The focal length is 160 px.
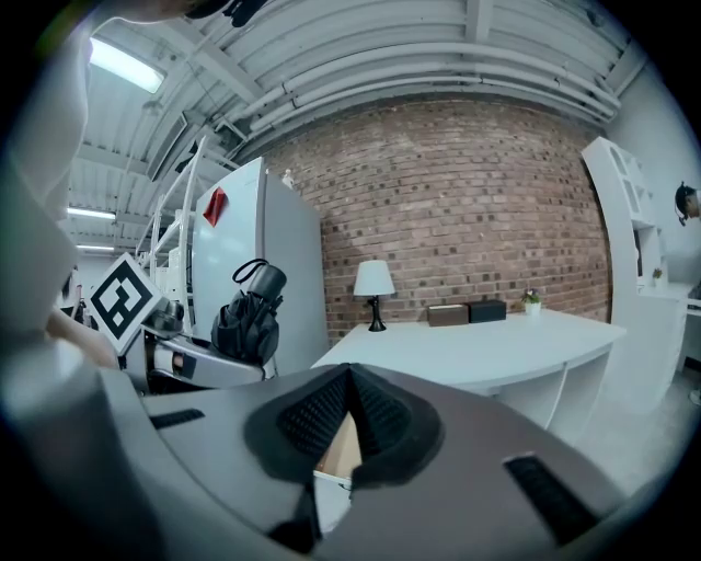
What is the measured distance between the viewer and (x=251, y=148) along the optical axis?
4.473ft

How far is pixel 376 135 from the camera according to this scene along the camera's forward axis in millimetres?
993

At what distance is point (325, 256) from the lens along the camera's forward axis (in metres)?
1.096

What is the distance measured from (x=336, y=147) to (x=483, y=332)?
1524 mm

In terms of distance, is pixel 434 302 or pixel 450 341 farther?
pixel 434 302

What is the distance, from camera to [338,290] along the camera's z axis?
3.510 feet

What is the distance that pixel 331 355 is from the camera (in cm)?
58.0

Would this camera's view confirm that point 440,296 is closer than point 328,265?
Yes

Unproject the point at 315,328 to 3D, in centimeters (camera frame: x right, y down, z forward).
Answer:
(-20.2, 26.3, 87.7)

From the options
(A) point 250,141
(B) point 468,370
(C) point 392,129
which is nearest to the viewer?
(B) point 468,370

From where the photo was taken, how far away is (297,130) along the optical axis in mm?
1200

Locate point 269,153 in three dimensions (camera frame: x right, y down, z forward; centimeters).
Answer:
(-81.1, -124.2, 128.8)

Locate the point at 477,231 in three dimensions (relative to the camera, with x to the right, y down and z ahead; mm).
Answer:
(738, -290, 827)

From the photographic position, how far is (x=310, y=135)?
1.155m

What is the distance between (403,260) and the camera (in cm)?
95.4

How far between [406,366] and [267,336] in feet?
1.459

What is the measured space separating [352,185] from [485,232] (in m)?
0.908

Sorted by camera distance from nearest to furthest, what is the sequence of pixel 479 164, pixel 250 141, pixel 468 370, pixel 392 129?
pixel 468 370 → pixel 479 164 → pixel 392 129 → pixel 250 141

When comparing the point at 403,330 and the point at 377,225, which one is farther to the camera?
the point at 377,225

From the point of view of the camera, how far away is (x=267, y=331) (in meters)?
0.170

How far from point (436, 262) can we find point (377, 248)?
36.3cm

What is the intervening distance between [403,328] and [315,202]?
1024mm

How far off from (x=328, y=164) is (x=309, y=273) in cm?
87.2
